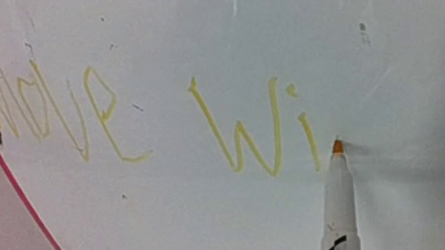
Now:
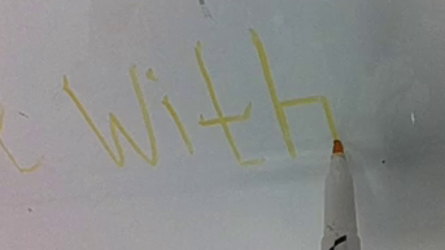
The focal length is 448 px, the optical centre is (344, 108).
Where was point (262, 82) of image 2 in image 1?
[408, 112]
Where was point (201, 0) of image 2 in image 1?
[361, 26]
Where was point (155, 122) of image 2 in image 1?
[285, 135]
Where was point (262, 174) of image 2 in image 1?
[385, 197]
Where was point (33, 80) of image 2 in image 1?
[155, 77]
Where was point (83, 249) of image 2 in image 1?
[173, 240]
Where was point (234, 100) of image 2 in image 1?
[374, 126]
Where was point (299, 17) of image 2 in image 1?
out of view
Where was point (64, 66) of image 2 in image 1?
[194, 68]
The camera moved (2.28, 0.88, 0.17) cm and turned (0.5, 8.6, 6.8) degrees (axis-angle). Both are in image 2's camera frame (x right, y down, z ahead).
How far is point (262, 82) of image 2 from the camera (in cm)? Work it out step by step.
Match in image 1: (408, 112)
Lens distortion: small
Without the rotation = (408, 112) rotated by (-0.5, -8.6, -6.8) degrees = (341, 112)
Disparity in x = 341 - 262 = 79 px
Pixels from centre = 341 - 344 = -3 px
Depth = (focal length * move right - pixels from centre * move ahead) / disparity = (448 * 2.28 - (-3) * 0.17) / 79 = (1021.44 - (-0.51)) / 79 = 1021.95 / 79 = 12.9 cm
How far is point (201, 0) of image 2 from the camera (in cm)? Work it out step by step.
Match in image 1: (361, 26)
Lens distortion: too large to triangulate
Estimated depth: about 11.2 cm
